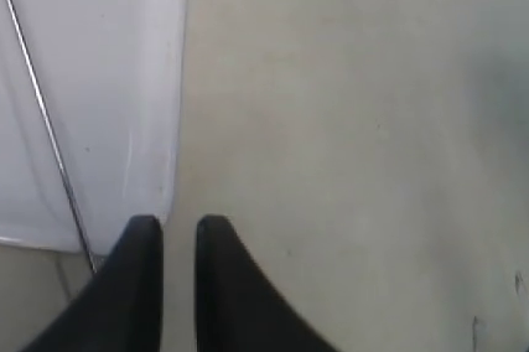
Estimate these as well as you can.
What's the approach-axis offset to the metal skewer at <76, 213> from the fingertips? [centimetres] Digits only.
10.1

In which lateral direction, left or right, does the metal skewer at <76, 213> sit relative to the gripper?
left

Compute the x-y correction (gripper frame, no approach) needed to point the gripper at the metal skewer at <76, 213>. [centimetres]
left: 3.9, down: 5.2

